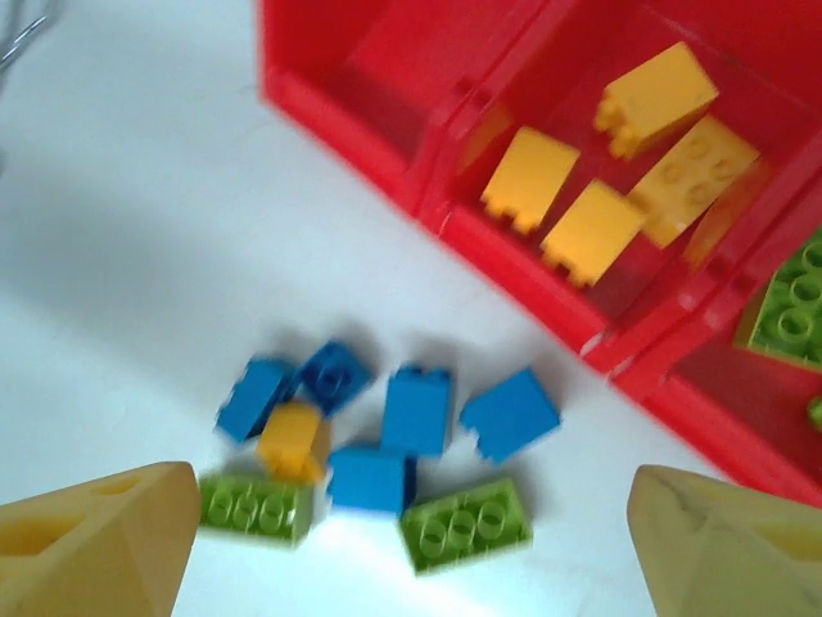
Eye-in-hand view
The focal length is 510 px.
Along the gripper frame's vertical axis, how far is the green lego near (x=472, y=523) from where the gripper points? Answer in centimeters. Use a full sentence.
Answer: The gripper's vertical error to the green lego near (x=472, y=523), expressed in its own frame, is 14.0 cm down.
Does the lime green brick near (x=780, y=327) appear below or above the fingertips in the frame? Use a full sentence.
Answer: In the frame, the lime green brick near (x=780, y=327) is above the fingertips.
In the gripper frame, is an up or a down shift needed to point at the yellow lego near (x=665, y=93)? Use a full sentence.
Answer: In the gripper's own frame, the vertical direction toward the yellow lego near (x=665, y=93) is up.
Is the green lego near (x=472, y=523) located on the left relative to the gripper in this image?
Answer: No
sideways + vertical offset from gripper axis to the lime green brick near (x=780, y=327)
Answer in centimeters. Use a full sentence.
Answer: The alignment correction needed for the lime green brick near (x=780, y=327) in the gripper frame is 16.4 cm to the right and 3.6 cm down.
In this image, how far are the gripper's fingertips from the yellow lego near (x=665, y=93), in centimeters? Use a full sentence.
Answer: From the end effector fingertips to the yellow lego near (x=665, y=93) it is 22.6 cm.
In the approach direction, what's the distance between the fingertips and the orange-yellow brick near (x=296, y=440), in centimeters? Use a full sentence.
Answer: The approach depth from the fingertips to the orange-yellow brick near (x=296, y=440) is about 14.2 cm.
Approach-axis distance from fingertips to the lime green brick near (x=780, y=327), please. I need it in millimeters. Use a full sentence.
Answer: Only counting the approach direction, the lime green brick near (x=780, y=327) is forward of the fingertip plane by 129 mm.
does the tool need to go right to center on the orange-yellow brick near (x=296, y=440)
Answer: No
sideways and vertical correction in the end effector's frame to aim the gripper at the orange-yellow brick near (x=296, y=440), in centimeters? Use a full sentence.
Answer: Aligning the claw with the orange-yellow brick near (x=296, y=440) in gripper coordinates takes 6.4 cm to the left and 11.4 cm down.
